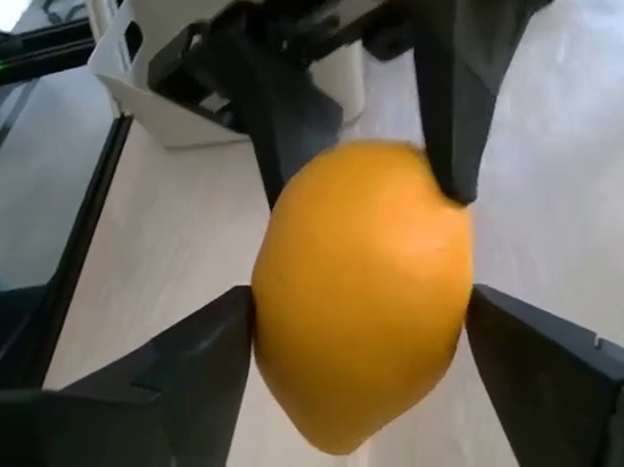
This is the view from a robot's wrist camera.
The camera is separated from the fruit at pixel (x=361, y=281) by 8.9 centimeters.
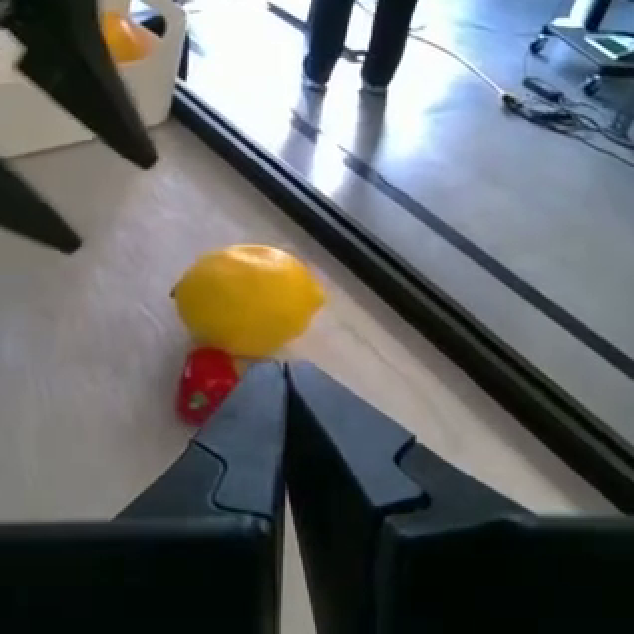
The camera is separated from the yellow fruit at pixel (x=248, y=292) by 29.9 centimeters.
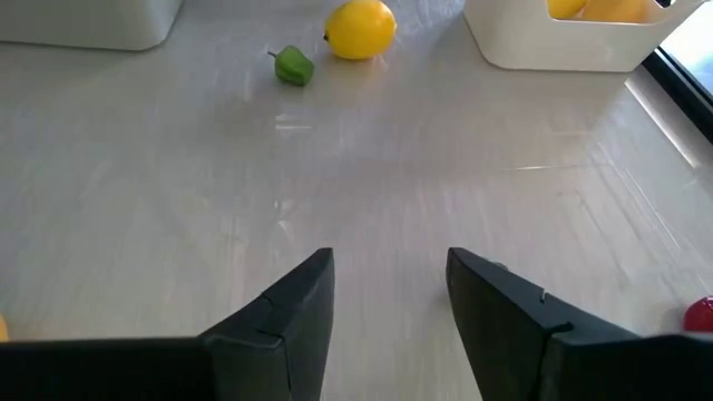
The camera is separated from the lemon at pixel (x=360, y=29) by 32.1 centimeters.
